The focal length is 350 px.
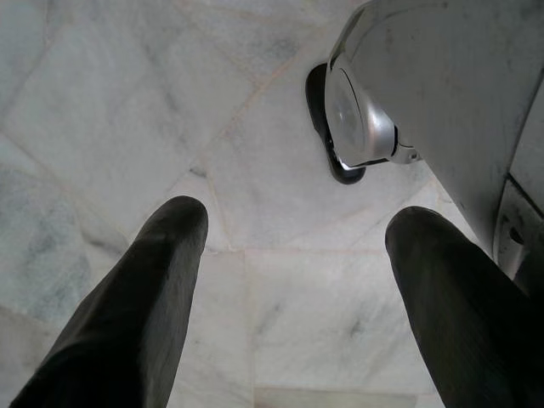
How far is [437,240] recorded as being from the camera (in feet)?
0.270

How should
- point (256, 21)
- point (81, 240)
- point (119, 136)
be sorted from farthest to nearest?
1. point (81, 240)
2. point (119, 136)
3. point (256, 21)

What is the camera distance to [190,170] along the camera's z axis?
61.9 centimetres

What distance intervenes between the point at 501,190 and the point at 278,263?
1.874 ft

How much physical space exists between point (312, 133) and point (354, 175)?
0.323 feet

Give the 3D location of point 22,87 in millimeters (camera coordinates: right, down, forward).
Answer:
(-435, -210, 609)

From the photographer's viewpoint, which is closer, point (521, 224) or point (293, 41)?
point (521, 224)

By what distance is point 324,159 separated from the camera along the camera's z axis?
593 millimetres

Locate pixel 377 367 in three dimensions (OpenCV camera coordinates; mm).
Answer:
(214, 323, 691)

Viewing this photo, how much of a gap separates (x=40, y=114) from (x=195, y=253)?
68.0 cm

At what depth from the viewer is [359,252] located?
24.87 inches

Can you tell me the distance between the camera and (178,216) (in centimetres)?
9.0

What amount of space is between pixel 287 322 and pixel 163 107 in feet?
1.512

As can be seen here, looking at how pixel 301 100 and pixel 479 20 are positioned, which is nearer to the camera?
pixel 479 20

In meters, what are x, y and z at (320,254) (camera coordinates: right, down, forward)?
(0.091, 0.090, 0.641)

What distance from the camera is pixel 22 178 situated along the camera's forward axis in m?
0.664

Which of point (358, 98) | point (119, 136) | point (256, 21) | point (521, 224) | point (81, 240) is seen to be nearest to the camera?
point (521, 224)

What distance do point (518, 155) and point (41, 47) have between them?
0.719 m

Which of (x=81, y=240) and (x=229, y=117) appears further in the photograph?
(x=81, y=240)

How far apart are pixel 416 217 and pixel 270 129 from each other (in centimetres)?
50.8

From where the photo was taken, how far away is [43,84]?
23.81 inches

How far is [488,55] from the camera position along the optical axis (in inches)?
3.74

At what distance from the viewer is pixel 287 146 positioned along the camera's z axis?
0.591 metres
